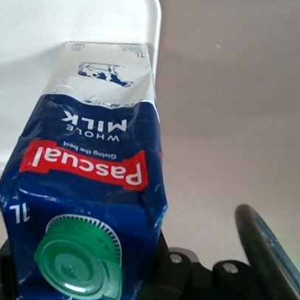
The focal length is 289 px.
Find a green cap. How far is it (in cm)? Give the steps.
Pixel: (79, 260)
Edges: (34, 255), (121, 260)
Apparent size = √((121 − 34)² + (260 − 255)²) = 87 px
True size ≈ 3.0 cm
Distance from the camera = focal length × true size / apparent size = 289 × 3.0 / 87 = 10.0 cm
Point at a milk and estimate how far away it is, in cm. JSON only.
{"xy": [91, 161], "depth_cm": 11.3}
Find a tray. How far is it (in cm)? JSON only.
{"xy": [16, 43], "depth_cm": 27.1}
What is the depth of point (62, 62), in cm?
21.5
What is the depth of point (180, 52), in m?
0.28
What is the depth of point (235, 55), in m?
0.28
